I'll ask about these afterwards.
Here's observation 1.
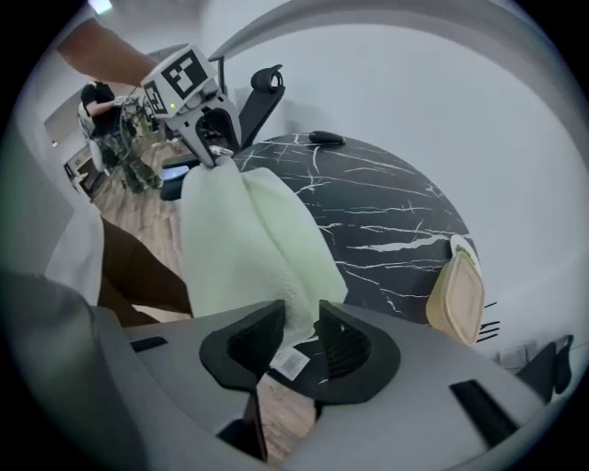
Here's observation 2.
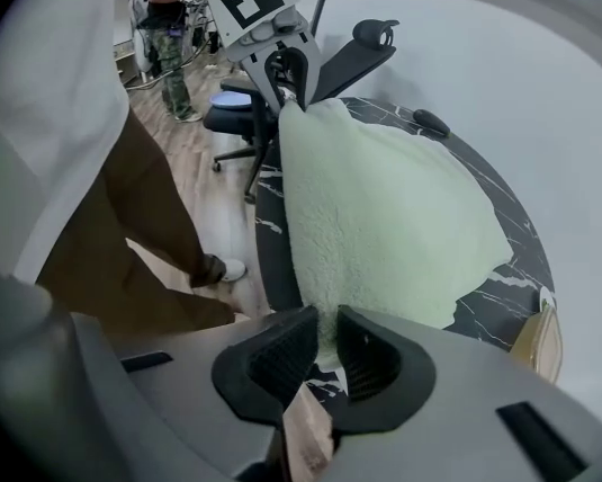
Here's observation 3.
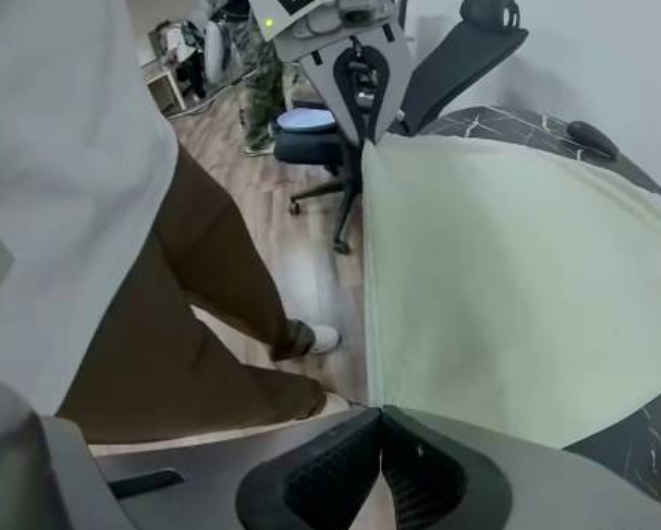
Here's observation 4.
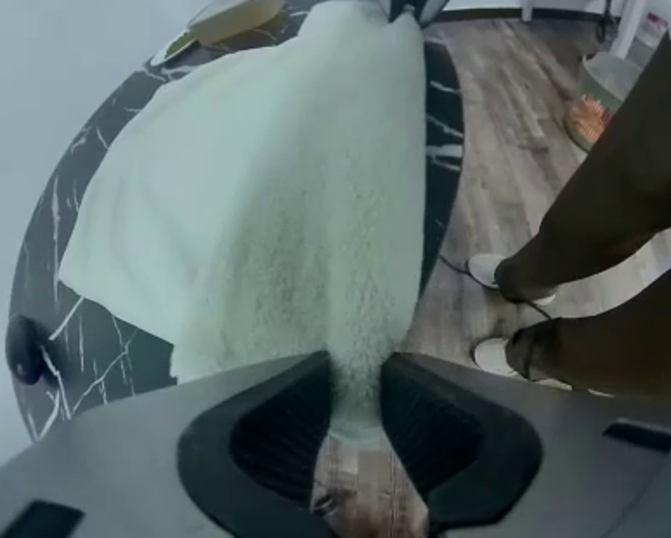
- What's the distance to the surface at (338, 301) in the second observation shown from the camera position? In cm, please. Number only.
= 11.2
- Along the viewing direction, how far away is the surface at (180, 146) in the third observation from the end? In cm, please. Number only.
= 117.2
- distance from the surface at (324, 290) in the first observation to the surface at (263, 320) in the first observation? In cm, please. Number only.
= 9.2
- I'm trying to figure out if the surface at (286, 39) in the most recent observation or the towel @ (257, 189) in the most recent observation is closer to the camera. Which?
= towel @ (257, 189) in the most recent observation
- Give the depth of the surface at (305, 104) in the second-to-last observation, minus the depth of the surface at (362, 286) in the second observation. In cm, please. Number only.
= 44.9
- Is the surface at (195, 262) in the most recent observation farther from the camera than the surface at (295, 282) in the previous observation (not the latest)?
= no
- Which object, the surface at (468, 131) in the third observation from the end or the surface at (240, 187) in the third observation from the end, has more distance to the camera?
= surface at (240, 187) in the third observation from the end
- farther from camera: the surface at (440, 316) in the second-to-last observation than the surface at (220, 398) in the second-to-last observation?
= no
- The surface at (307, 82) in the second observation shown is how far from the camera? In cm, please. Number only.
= 17.6
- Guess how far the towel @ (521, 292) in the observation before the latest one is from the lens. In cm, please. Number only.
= 12.1
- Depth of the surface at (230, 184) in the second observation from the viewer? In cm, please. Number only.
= 105.2
